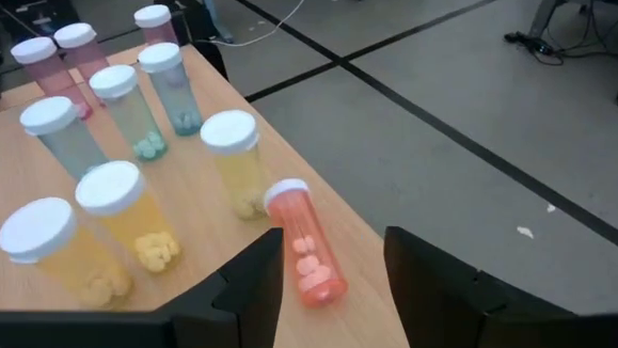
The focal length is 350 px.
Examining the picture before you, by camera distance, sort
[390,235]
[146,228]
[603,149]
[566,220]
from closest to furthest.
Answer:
[390,235], [146,228], [566,220], [603,149]

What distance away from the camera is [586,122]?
1676 mm

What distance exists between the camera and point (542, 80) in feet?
6.353

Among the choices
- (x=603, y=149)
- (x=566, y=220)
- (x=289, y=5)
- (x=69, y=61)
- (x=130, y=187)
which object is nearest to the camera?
(x=130, y=187)

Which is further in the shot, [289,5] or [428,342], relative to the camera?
[289,5]

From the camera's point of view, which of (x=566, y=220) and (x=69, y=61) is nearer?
(x=69, y=61)

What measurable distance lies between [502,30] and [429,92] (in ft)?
3.018

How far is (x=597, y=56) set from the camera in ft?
6.761

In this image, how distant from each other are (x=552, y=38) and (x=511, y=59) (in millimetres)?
345

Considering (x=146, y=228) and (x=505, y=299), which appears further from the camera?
(x=146, y=228)

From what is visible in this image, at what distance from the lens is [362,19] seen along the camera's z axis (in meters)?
2.641

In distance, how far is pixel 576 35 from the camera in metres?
2.193

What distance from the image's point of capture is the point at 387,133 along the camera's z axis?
1.742 metres

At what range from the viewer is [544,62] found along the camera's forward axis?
6.756ft

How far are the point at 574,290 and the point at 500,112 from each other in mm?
959

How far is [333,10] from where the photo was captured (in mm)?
2800

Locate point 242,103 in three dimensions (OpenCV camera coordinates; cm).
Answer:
(-5.5, -5.9, 28.5)

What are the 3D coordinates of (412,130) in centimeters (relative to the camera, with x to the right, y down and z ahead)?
(51.6, -21.6, 174.4)

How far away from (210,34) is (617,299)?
267.4 cm

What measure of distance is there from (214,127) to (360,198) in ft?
4.425

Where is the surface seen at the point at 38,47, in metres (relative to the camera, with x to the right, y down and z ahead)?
(-0.196, -0.092, 0.245)

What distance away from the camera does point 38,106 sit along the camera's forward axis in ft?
0.636

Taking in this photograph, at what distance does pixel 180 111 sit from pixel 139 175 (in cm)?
11.1
